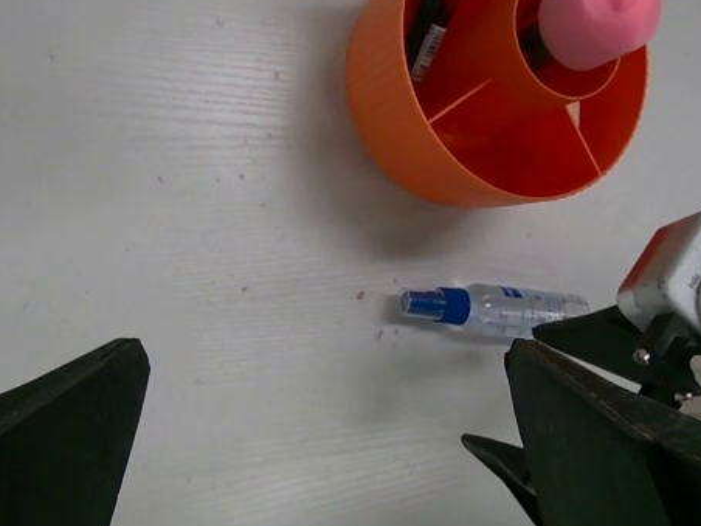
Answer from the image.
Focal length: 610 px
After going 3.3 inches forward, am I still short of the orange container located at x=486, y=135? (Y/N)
Y
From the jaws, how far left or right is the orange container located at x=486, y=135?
81 millimetres to the right
